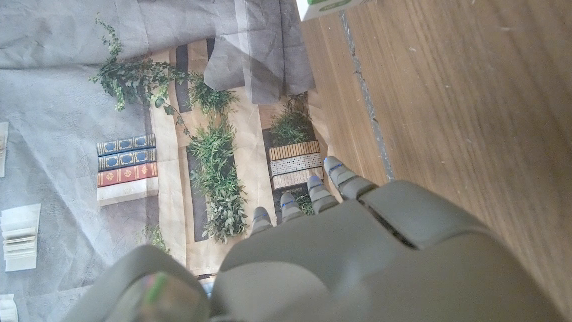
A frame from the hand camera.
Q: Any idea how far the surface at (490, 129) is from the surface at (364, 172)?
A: Approx. 22.6 cm.
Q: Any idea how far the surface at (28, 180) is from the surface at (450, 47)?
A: Approx. 82.3 cm.
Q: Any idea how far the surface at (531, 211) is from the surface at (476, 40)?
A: Approx. 9.4 cm.
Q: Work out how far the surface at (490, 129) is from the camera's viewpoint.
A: Approx. 13.5 cm.
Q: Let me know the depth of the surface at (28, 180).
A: Approx. 53.6 cm.
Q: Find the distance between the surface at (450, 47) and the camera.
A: Approx. 14.6 cm.
